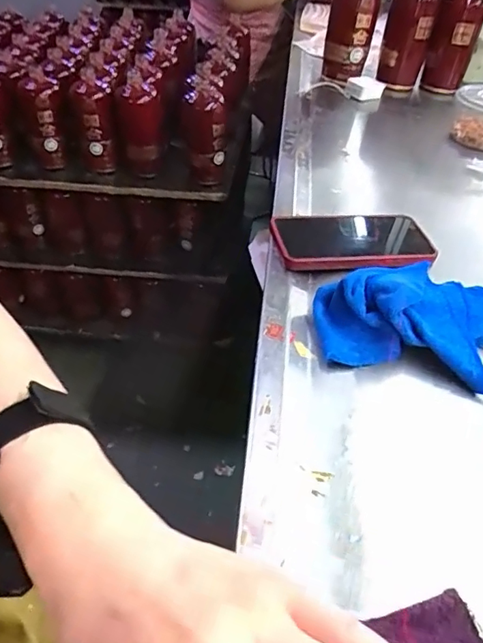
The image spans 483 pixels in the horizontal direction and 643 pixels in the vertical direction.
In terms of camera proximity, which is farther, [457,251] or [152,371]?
[152,371]

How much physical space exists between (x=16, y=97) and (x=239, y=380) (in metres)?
0.806

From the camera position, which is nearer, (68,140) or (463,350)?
(463,350)

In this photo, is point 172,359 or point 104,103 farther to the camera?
point 172,359

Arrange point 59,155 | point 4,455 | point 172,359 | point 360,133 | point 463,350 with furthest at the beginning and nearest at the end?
1. point 172,359
2. point 59,155
3. point 360,133
4. point 463,350
5. point 4,455

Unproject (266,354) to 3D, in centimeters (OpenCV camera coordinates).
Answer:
(2.1, 2.8, 43.5)

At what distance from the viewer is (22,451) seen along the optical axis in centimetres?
25.7

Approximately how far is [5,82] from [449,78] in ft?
2.841

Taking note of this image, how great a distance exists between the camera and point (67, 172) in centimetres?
105.0

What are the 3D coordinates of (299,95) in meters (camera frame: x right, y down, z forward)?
(0.101, -0.395, 0.892)

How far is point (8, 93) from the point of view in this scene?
1.044m

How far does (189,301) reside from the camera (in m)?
1.222

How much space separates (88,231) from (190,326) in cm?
32.7

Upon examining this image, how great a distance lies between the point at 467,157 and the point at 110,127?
0.648m

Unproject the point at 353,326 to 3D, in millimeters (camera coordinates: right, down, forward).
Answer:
(98, 5, 453)

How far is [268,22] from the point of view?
1428mm

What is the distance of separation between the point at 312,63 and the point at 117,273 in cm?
62.1

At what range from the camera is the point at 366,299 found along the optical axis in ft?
1.425

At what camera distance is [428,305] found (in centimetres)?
45.1

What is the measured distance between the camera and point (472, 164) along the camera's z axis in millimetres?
835

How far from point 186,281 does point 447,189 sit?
0.579 metres

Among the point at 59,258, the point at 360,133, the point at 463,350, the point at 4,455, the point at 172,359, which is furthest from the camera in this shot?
the point at 172,359

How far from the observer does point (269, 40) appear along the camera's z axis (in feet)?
4.722
